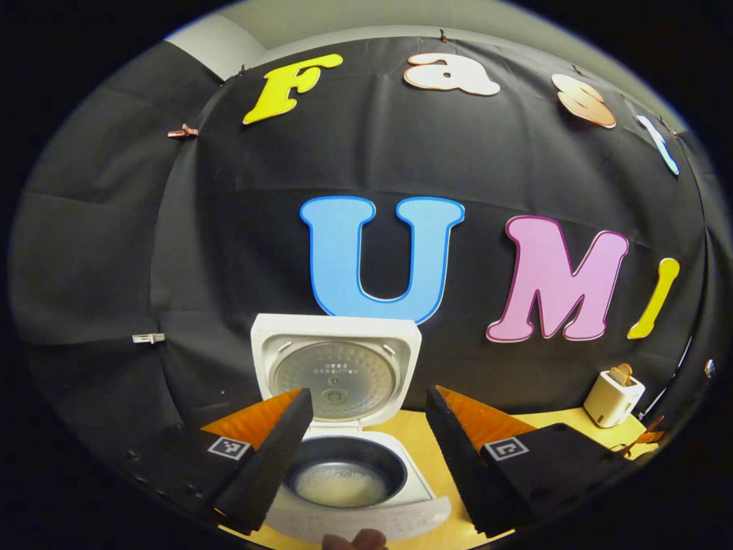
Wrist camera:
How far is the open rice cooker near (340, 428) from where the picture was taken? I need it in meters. 0.373 m.
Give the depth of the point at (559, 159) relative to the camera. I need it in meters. 0.361 m.
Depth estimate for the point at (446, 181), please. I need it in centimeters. 43.8 cm.
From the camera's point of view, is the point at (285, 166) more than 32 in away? Nope.
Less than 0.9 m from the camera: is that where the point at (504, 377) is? Yep.
